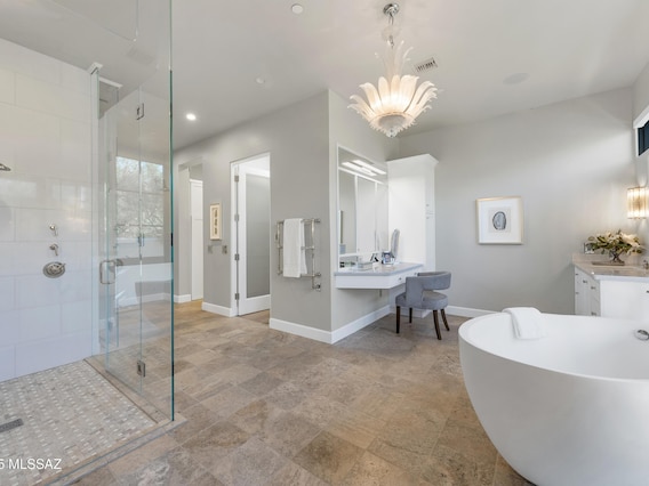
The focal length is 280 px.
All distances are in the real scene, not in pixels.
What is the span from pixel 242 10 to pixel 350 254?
2600 mm

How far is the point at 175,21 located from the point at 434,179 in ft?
12.2

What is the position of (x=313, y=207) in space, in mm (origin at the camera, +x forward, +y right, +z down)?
(3335, -125, -426)

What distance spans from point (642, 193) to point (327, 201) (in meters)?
3.29

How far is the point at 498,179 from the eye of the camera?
392 centimetres

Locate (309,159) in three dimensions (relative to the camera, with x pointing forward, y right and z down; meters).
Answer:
(3.35, -0.18, -1.00)

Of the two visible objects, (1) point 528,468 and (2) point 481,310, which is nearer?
(1) point 528,468

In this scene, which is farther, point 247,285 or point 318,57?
point 247,285

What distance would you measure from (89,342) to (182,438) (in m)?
1.85

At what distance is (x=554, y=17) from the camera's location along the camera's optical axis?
2160 mm

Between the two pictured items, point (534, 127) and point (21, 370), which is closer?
point (21, 370)

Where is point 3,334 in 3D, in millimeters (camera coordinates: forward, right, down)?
(2362, -2629, 754)

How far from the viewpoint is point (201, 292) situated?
18.3 feet

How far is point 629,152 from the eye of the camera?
316 cm

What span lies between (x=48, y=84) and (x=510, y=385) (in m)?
4.13

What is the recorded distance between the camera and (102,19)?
7.40 ft

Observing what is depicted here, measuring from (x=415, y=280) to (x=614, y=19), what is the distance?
2.72 meters

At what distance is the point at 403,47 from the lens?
2.51m

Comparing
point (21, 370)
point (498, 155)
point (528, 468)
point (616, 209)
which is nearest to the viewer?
point (528, 468)

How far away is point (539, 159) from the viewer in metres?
3.65

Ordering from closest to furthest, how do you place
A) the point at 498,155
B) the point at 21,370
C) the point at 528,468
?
the point at 528,468, the point at 21,370, the point at 498,155

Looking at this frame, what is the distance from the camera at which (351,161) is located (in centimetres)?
364

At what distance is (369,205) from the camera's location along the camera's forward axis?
13.4 feet
